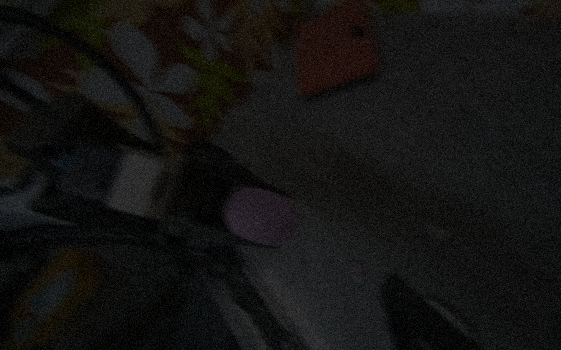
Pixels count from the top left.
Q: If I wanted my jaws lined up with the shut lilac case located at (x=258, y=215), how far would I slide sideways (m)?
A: left 0.016 meters
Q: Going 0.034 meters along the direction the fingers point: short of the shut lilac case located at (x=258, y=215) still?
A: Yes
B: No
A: A
